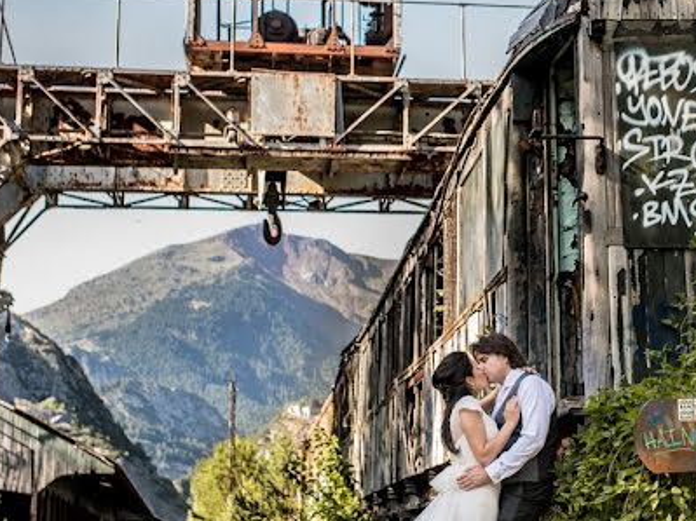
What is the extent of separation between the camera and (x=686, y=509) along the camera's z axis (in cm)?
761

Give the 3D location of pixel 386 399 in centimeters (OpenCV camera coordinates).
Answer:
(57, 204, 1843)

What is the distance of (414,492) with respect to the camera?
15427 mm

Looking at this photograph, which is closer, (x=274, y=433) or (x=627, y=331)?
(x=627, y=331)

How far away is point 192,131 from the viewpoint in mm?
19647

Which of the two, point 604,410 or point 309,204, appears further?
point 309,204

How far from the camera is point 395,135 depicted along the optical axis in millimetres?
19206

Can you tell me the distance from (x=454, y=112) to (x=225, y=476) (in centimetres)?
4272

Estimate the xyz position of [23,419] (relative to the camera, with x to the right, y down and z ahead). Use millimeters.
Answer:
(-10644, 5265, 43521)

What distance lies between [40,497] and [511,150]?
39353 mm

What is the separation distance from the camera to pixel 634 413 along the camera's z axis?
793cm

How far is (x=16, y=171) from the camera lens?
19.4 metres

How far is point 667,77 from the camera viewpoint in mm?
9092

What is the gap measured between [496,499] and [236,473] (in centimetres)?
3808

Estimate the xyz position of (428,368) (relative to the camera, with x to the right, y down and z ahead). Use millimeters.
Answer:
(916, 1229, 14248)

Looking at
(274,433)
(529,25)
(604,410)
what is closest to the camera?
(604,410)

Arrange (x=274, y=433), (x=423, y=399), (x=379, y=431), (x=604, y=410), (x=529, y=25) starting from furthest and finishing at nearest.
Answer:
1. (x=274, y=433)
2. (x=379, y=431)
3. (x=423, y=399)
4. (x=529, y=25)
5. (x=604, y=410)

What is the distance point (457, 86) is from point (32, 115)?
6.36 meters

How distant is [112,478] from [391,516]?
3479 centimetres

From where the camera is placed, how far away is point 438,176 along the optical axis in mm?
19511

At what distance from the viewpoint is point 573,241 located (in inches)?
372

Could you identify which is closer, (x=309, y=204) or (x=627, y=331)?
(x=627, y=331)

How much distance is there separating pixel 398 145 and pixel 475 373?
12.0 metres
